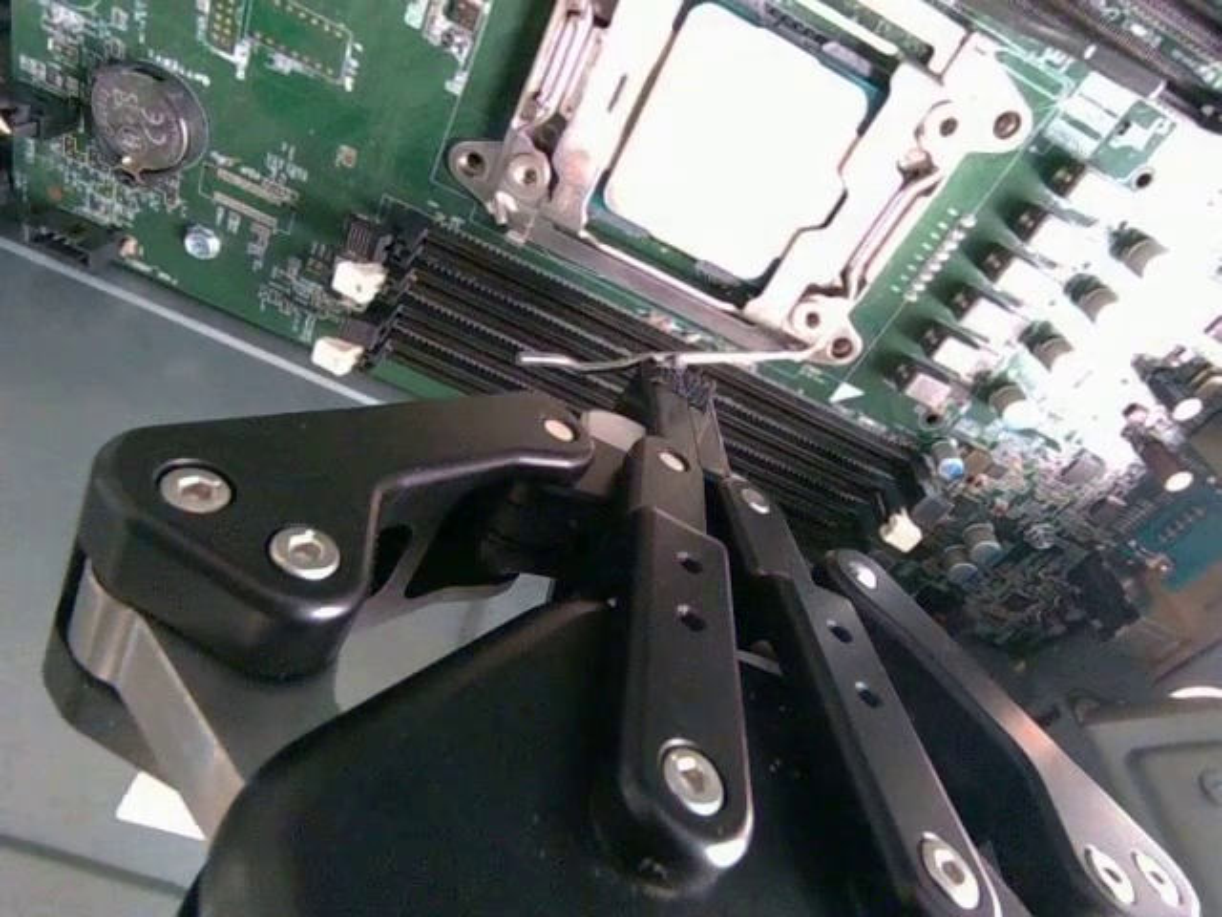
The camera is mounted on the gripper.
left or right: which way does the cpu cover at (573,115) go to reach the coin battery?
left

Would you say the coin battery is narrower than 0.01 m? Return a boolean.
false

